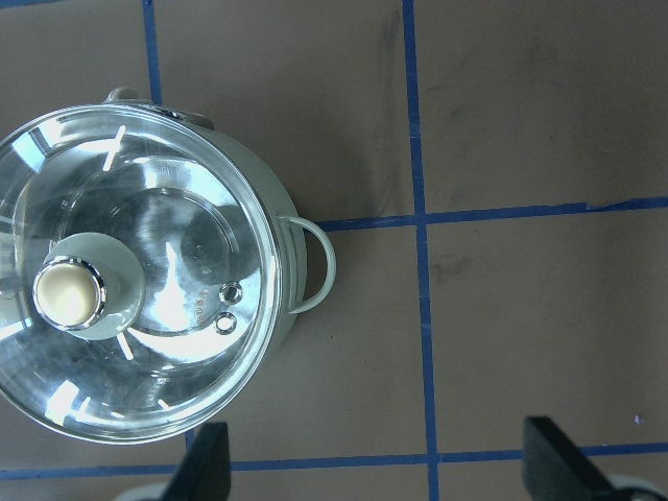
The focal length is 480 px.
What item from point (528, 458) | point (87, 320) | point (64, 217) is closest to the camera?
point (528, 458)

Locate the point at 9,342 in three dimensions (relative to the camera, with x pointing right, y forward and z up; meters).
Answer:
(-0.247, 0.359, -0.072)

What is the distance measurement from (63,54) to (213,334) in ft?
1.018

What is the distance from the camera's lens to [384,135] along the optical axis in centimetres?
45.0

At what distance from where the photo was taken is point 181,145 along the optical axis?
33.6 cm

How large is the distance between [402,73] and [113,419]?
377 millimetres

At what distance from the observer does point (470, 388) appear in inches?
18.46

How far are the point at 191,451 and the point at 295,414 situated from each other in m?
0.374

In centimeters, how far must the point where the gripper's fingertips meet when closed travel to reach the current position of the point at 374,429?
34.2

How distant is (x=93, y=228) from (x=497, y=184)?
35.7 centimetres

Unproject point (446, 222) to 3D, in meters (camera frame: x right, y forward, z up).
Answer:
(0.100, 0.455, 0.023)

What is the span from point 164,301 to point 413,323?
228 millimetres

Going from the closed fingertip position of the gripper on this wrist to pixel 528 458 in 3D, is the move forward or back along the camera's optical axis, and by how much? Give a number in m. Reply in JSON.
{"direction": "back", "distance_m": 0.018}

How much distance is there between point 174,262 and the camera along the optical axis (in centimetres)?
38.6

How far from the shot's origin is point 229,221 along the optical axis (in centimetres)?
38.1

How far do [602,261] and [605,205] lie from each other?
0.052m

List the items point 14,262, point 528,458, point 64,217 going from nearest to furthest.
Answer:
point 528,458, point 14,262, point 64,217

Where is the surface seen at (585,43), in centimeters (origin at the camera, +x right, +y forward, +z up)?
(22.0, 43.1, 18.3)

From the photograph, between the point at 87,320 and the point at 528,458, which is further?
the point at 87,320

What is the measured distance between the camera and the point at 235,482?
1.619 ft

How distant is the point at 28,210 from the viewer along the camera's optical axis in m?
0.371

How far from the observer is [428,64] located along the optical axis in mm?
441

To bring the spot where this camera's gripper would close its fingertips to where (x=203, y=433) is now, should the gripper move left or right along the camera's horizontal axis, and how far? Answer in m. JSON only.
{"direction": "left", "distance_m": 0.049}

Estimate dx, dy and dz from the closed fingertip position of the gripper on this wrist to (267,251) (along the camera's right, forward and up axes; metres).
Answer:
(-0.061, 0.175, 0.057)

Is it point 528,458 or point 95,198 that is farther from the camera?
point 95,198

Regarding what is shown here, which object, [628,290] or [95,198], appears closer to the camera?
[95,198]

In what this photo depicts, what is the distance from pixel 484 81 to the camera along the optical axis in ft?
1.443
